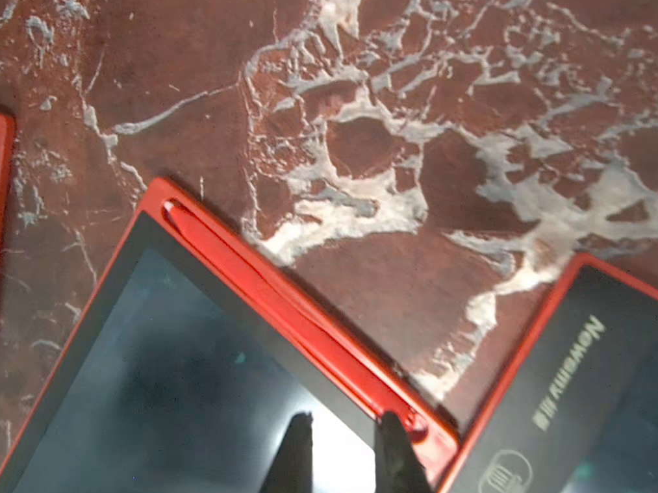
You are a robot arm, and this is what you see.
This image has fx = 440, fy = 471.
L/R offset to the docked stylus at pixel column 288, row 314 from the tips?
20 mm to the left.
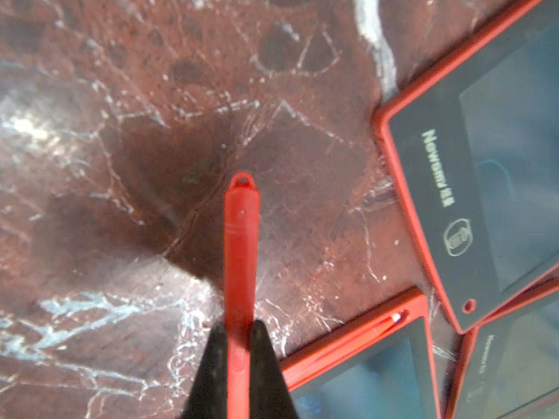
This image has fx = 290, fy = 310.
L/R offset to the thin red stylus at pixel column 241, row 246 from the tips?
1 mm to the right.
